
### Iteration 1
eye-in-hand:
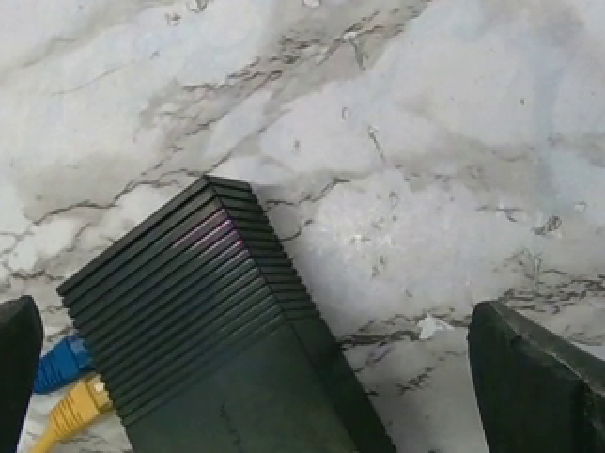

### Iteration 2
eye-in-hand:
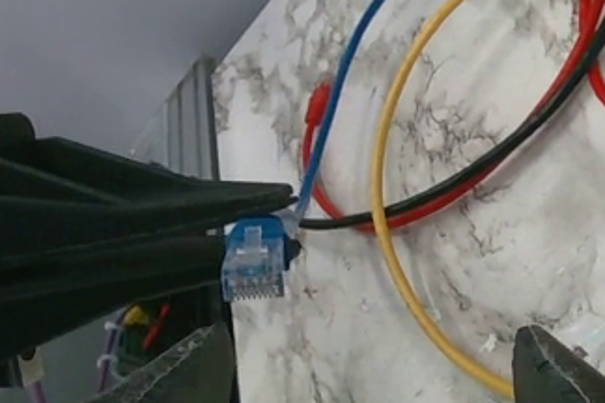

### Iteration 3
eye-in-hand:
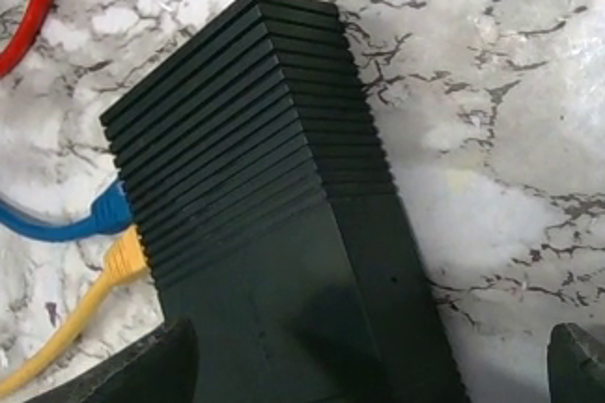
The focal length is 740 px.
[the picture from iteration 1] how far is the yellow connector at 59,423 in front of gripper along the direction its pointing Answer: 2.7cm
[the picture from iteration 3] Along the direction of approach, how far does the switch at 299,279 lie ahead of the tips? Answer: 1.6cm
